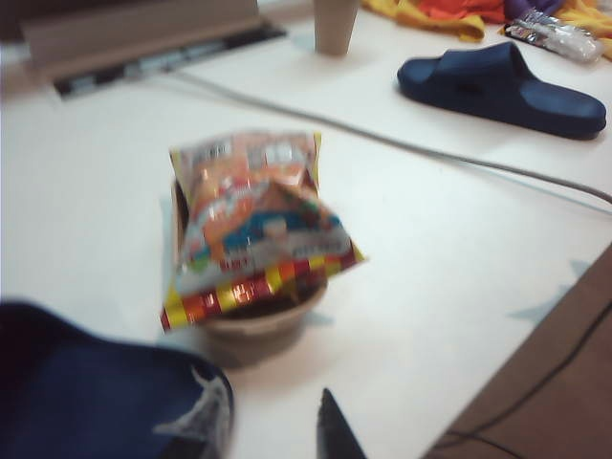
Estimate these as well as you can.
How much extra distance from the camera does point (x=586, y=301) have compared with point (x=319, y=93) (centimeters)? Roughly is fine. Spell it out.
Seventy-three centimetres.
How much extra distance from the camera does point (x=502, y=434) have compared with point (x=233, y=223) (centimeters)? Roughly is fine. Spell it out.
Seventy-six centimetres.
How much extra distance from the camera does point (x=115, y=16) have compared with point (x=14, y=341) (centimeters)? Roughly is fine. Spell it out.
Thirty-two centimetres.
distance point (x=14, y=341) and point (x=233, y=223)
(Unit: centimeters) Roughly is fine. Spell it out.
Seventeen centimetres.
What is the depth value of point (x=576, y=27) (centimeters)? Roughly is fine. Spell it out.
Seventy-seven centimetres.
